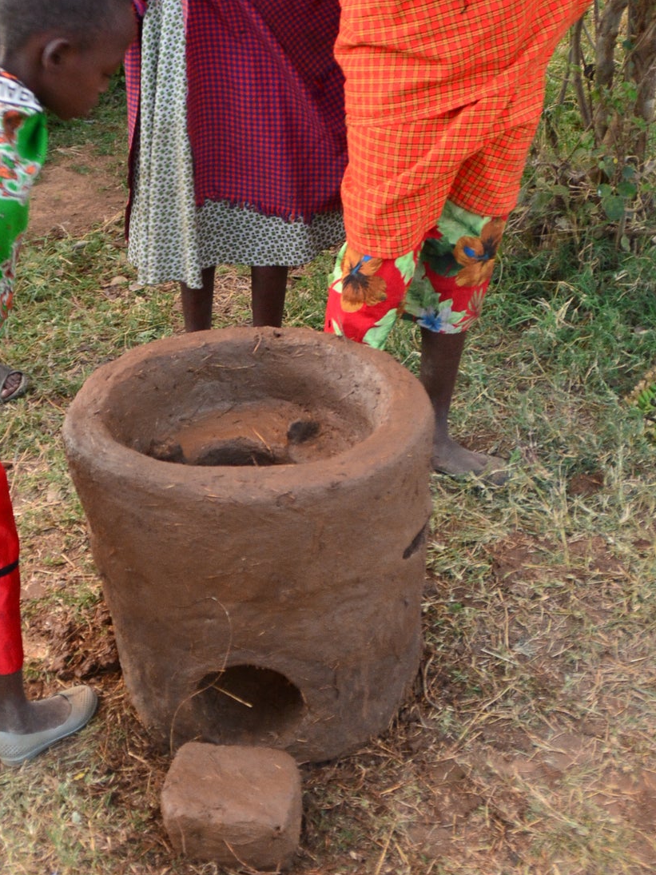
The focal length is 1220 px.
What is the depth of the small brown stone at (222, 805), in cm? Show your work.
Edges: (160, 804), (302, 804)
Real size ≈ 24.6 cm
Size in pixels = 302 − 160 = 142 px
Depth = focal length × real size / size in pixels = 1220 × 24.6 / 142 = 211.4 cm
